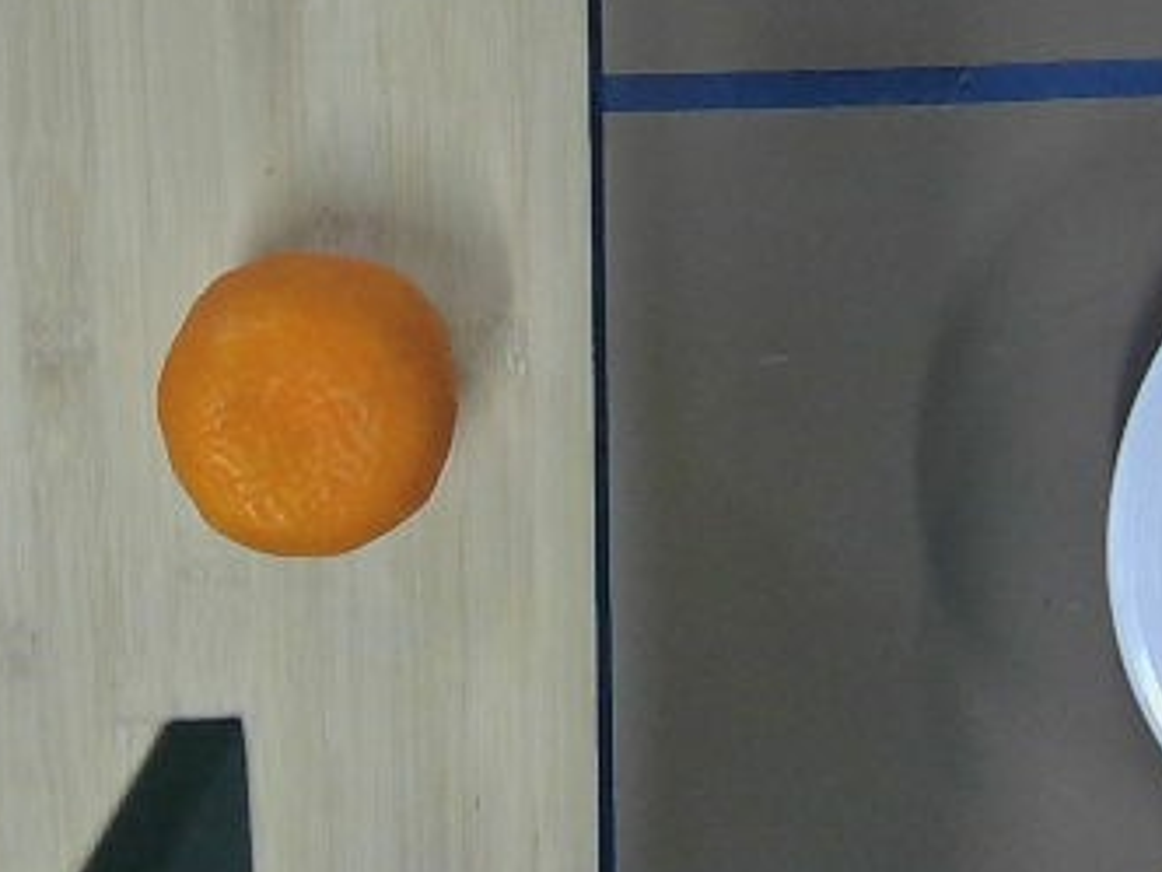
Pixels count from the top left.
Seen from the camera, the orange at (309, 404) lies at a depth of 0.322 m.
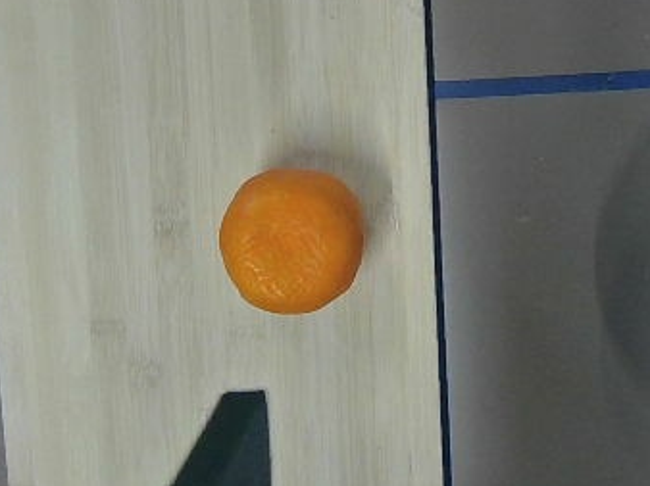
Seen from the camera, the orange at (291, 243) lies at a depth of 0.422 m.
